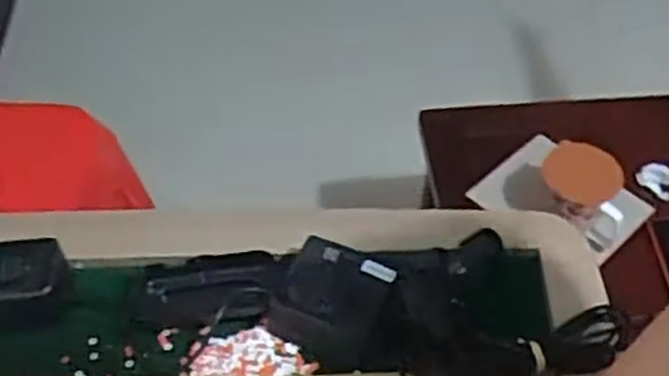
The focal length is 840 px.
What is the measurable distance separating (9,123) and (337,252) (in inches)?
22.89

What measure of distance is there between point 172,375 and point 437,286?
0.21 metres

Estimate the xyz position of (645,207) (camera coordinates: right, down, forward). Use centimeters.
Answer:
(41.5, 2.6, 110.8)

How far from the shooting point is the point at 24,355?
0.64 metres

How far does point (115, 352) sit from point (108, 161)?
50.7cm

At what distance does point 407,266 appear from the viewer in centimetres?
62.3

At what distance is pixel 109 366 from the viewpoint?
25.34 inches

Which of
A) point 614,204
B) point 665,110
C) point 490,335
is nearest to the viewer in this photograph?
point 490,335

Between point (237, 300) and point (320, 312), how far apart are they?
0.230ft

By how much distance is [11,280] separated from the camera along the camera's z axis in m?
0.63

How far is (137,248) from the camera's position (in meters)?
0.69

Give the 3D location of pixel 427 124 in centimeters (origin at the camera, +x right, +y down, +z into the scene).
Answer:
(13.3, -9.0, 120.1)

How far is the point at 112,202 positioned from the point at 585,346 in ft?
2.38

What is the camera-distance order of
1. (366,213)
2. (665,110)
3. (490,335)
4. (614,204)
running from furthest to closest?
(665,110) > (614,204) > (366,213) > (490,335)

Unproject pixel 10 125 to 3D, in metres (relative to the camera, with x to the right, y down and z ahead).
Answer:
(-0.392, -0.075, 1.041)

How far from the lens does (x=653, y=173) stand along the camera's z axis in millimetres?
1126

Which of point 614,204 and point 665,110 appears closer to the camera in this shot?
point 614,204

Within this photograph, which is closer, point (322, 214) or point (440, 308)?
point (440, 308)

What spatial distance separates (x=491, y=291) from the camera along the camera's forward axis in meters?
0.64

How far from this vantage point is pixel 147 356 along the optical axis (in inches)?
25.04

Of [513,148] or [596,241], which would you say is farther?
[513,148]

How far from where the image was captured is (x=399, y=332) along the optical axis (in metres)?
0.60

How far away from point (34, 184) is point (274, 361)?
581mm
